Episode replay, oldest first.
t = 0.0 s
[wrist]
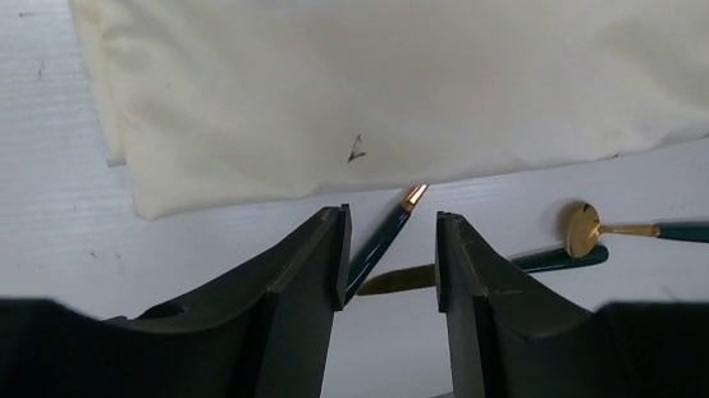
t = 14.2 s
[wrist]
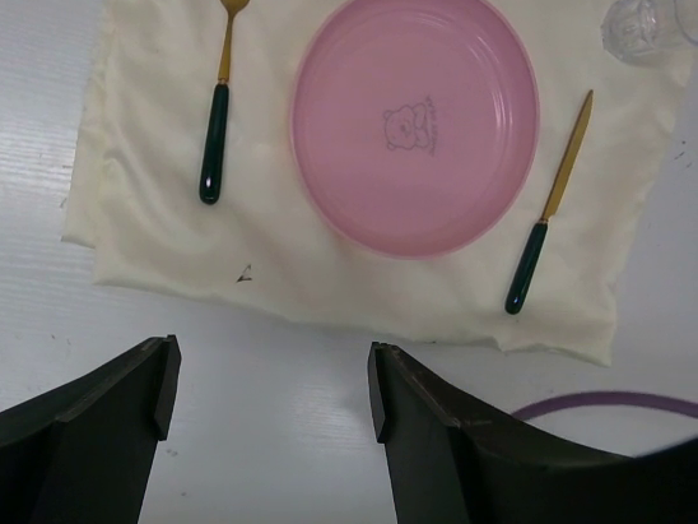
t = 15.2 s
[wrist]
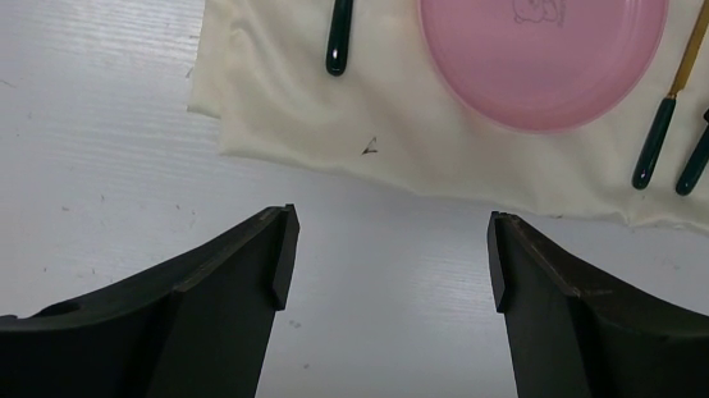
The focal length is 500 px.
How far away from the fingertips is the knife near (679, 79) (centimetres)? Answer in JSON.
{"answer_cm": 37.3}
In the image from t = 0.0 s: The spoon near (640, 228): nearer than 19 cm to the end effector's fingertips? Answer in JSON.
{"answer": false}
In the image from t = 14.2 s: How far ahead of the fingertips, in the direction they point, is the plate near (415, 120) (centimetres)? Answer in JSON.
{"answer_cm": 27.1}
